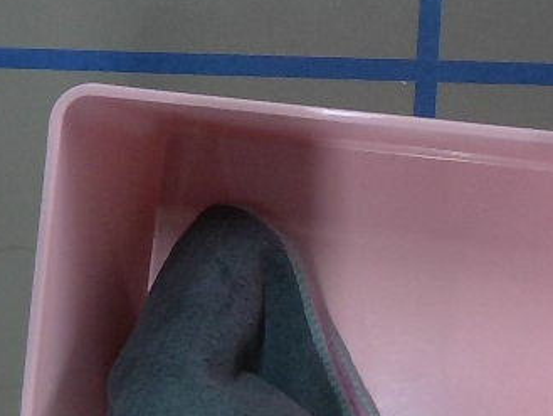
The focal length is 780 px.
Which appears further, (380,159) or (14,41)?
(14,41)

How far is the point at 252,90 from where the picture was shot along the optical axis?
36.8 cm

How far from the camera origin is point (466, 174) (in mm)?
352

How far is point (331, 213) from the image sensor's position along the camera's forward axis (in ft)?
1.195

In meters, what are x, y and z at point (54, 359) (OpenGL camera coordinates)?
(-0.083, -0.057, -0.298)

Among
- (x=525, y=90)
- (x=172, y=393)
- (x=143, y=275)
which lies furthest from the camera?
(x=143, y=275)

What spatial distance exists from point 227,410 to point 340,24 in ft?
0.591

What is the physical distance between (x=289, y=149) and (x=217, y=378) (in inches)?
4.52

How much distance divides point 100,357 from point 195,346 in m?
0.057

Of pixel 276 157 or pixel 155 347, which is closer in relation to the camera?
pixel 155 347

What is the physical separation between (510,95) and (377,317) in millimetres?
119

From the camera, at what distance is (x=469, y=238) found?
35.4 centimetres

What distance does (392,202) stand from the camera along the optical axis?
1.178 feet

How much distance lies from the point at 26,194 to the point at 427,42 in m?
0.209

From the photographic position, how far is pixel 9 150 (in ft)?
1.278

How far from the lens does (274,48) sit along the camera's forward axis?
366 mm

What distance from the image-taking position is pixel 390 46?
14.05 inches

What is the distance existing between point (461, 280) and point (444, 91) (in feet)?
0.286

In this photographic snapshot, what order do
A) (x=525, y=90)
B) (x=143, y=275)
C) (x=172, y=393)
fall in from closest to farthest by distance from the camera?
1. (x=172, y=393)
2. (x=525, y=90)
3. (x=143, y=275)

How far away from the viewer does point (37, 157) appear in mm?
388

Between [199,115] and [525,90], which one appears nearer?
[199,115]

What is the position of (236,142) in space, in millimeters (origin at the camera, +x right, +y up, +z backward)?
(-19, 31, -369)

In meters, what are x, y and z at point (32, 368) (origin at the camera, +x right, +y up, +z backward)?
(-0.087, -0.057, -0.286)
